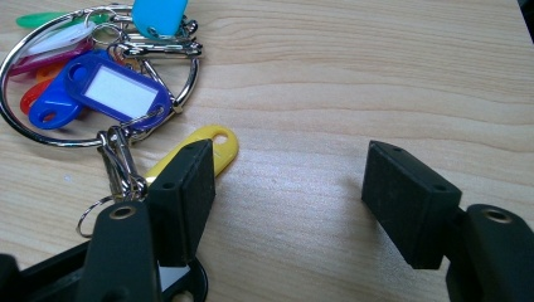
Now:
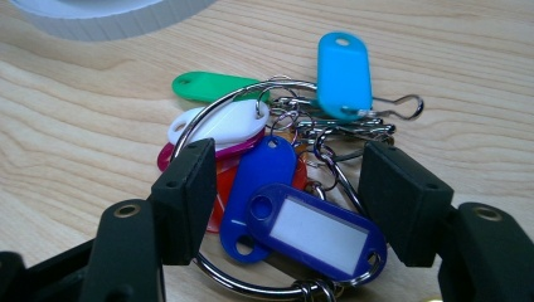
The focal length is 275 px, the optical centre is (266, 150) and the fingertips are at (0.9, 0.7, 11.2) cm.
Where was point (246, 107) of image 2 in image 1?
[77, 26]
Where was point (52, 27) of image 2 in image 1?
out of view
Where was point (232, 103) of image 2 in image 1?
[68, 27]
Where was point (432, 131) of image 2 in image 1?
[223, 30]
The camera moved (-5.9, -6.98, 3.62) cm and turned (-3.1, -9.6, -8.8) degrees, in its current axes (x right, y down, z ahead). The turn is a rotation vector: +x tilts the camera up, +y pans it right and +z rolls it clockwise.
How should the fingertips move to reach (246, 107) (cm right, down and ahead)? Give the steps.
Same point in image 1: (77, 26)
Lens distortion: small
Corrected for the turn = (77, 26) rotated by (3.1, 9.6, 8.8) degrees = (154, -3)
Shift in y = -3 - 107 = -110 px
Pixels from centre = -3 - 150 = -153 px
Depth = (focal length × move down - pixels from centre × move ahead) / shift = (275 × (-6.98) - (-153) × 3.62) / (-110) = (-1919.5 - (-553.86)) / (-110) = -1365.64 / (-110) = 12.4 cm
Right of the camera = (x - centre x) × depth / focal length = (246 - 266) × 12.4 / 275 = -0.9 cm
Down from the camera = (y - centre y) × depth / focal length = (107 - 150) × 12.4 / 275 = -1.9 cm
From the fingertips = (right, down, depth) - fingertips = (-0.9, -1.9, 12.4) - (0.9, 0.7, 11.2) = (-1.8, -2.6, 1.2) cm
Is that point where the fingertips would close? no
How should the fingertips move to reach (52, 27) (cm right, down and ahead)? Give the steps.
Same point in image 1: out of view, so can't triangulate
Depth by eye ≈ 15.8 cm
Right of the camera ≈ -12.5 cm
Down from the camera ≈ -7.2 cm
From the fingertips = (right, down, depth) - fingertips = (-12.5, -7.2, 15.8) - (0.9, 0.7, 11.2) = (-13.4, -7.9, 4.6) cm
Is that point where the fingertips would close? no
